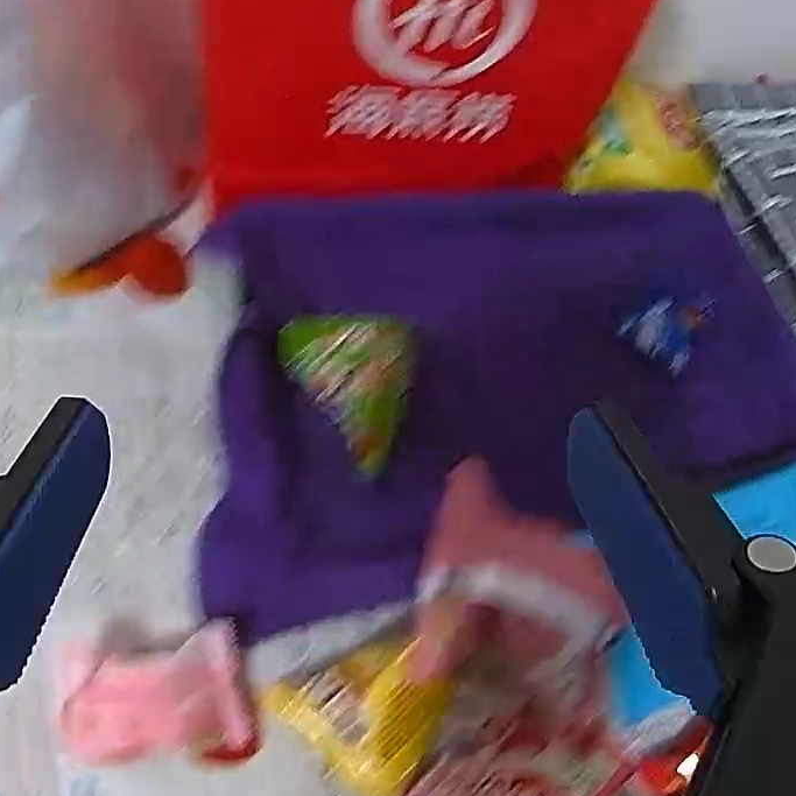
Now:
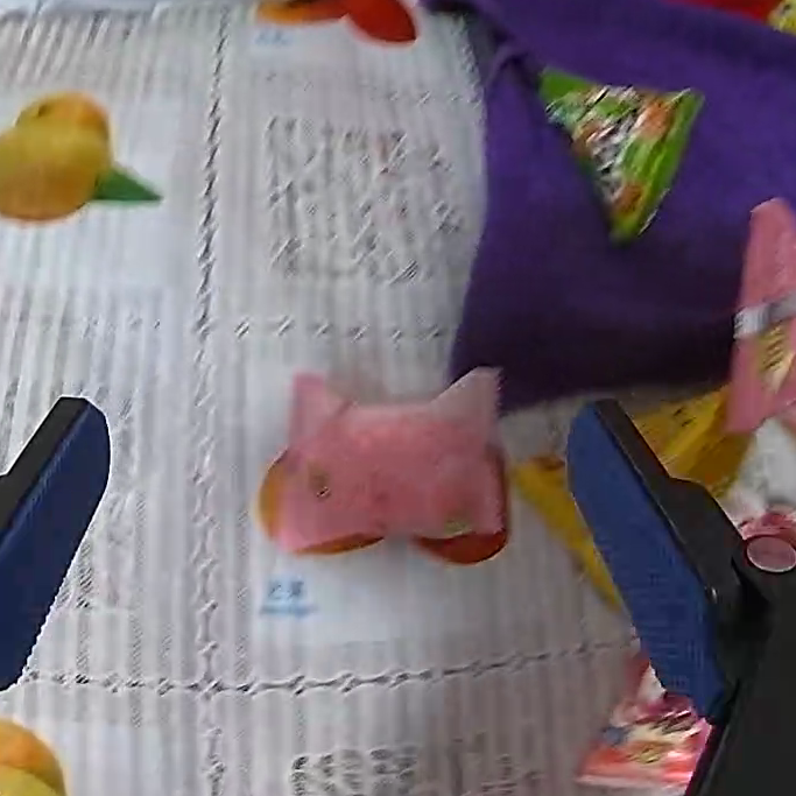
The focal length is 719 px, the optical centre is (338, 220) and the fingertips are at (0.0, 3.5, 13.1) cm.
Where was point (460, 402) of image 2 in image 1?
[199, 651]
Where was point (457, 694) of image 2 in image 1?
out of view
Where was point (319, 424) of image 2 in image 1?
[81, 676]
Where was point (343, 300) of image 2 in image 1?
[116, 560]
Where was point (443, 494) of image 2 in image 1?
[186, 722]
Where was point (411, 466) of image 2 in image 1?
[158, 705]
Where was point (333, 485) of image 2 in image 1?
[98, 719]
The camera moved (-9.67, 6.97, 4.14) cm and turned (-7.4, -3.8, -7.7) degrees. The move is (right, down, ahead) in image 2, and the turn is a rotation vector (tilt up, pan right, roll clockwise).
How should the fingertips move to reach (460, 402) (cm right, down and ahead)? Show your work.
Match in image 1: (199, 651)
Lens distortion: too large to triangulate
Depth: about 21.9 cm
Right of the camera: about 3.9 cm
Down from the camera: about 5.8 cm
Offset = (right, down, depth) - fingertips = (3.9, 5.8, 21.9) - (0.0, 3.5, 13.1) = (3.9, 2.3, 8.8) cm
If I closed now, would that point be between the fingertips? no
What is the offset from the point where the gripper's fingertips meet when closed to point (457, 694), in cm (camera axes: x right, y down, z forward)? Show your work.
Match in image 1: out of view, so can't triangulate
Depth: about 18.3 cm
Right of the camera: about 3.7 cm
Down from the camera: about 14.6 cm
Offset = (right, down, depth) - fingertips = (3.7, 14.6, 18.3) - (0.0, 3.5, 13.1) = (3.7, 11.1, 5.2) cm
If I closed now, would that point be between the fingertips? no
